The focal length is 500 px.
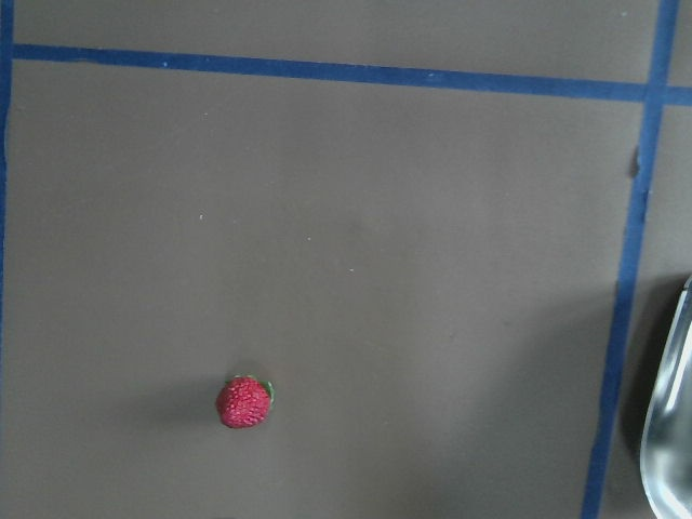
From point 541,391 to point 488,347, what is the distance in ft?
0.13

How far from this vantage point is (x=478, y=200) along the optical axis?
0.956ft

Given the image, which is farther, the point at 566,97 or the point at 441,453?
the point at 441,453

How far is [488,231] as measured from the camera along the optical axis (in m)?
0.29

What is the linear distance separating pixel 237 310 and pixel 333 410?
8.8 centimetres

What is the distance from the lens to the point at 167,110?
1.029 feet

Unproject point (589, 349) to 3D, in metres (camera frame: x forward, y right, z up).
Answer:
(0.290, 0.141, -0.053)

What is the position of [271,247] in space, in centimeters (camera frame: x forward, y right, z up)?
(31.2, -4.7, 0.7)

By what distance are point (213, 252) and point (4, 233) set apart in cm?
14.9

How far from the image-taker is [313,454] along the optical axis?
320 mm

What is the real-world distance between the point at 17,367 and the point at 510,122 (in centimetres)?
36.1

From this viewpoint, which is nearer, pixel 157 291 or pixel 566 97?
pixel 566 97

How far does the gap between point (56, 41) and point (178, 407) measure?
25.0cm

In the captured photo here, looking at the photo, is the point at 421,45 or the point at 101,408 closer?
the point at 421,45

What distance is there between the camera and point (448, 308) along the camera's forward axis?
300 millimetres

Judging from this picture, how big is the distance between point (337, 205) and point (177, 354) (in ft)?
0.47

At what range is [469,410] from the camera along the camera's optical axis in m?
0.30

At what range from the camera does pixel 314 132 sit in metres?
0.30

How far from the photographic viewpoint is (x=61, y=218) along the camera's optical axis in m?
0.33

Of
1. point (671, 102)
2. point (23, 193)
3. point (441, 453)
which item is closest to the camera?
point (671, 102)

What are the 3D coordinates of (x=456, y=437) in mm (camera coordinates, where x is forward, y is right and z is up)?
(306, 67, -110)

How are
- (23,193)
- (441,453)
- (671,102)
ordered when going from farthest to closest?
(23,193) → (441,453) → (671,102)

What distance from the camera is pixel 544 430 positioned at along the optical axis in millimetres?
298
